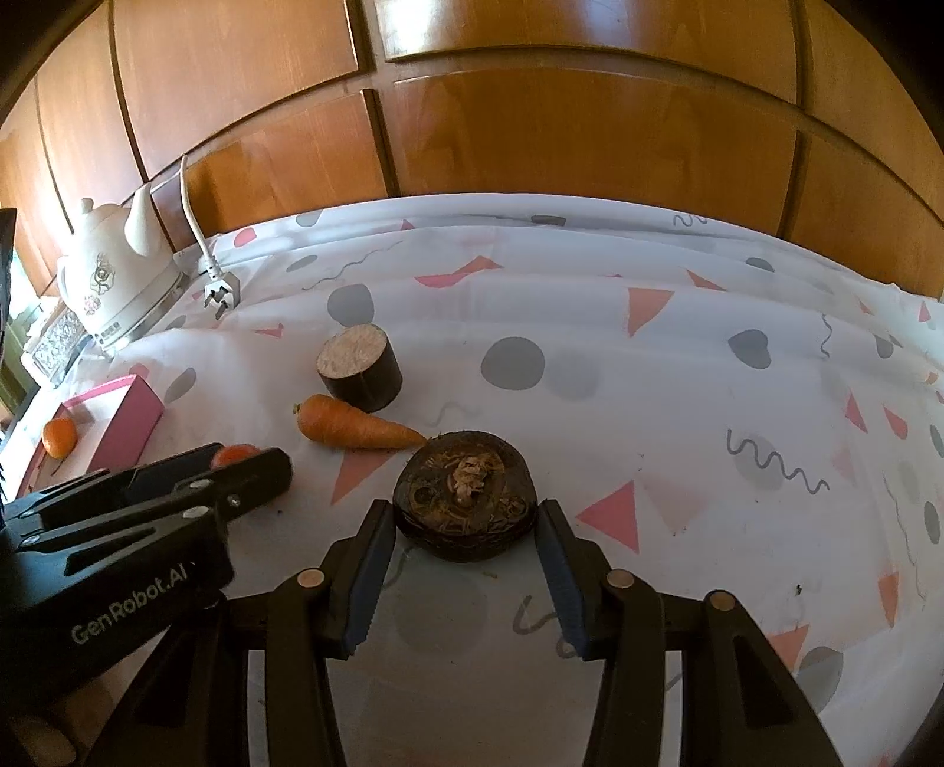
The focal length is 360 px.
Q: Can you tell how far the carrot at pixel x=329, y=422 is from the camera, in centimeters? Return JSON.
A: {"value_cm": 14.4}
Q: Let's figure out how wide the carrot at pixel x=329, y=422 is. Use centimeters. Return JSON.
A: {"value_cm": 1.6}
